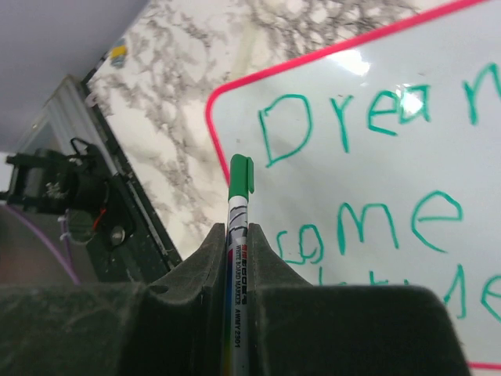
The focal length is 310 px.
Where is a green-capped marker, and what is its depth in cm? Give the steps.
Location: (240, 164)
Edge pixels: (230, 177), (253, 178)
Span in the image = √((253 - 230)² + (178 - 177)²) = 23 px
Physical span ≈ 1.4 cm
Depth = focal length × physical span / span in the image = 310 × 1.4 / 23 = 18.9 cm
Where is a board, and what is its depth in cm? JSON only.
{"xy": [369, 135], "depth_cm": 21.9}
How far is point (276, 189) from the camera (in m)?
0.262
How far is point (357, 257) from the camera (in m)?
0.258
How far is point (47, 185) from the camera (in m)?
0.406
